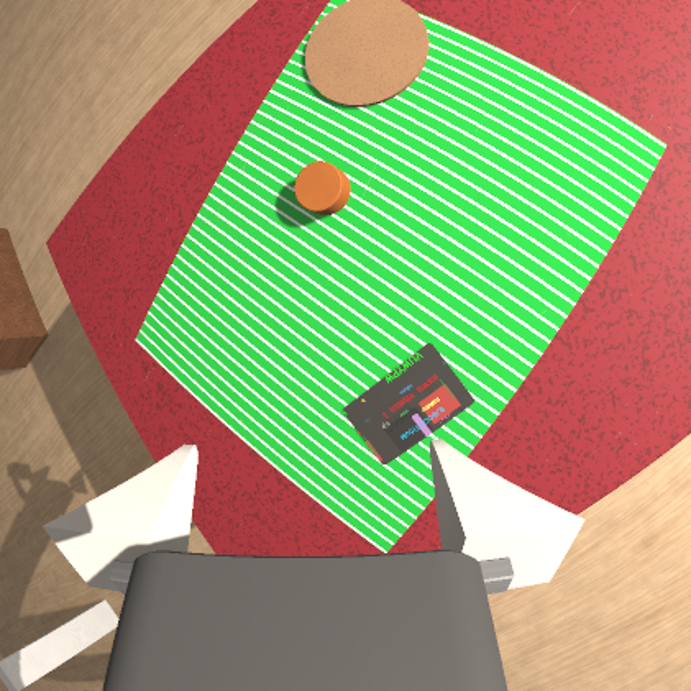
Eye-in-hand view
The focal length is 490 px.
Is the card positioned to the left or right of the gripper in this frame?
=> Right.
from the fingertips, is the cylinder under 7 inches away
Return a boolean.
=> False
How far must the end effector travel sideways and vertically to aim directly at the coaster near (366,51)?
=> 1.4 inches right and 4.0 inches up.
How far must the jaws travel forward to reach the level of the coaster?
=> 12.0 inches.
by how far is pixel (416,174) above or below the gripper axis in the wrist cam image
=> 0.6 inches up.
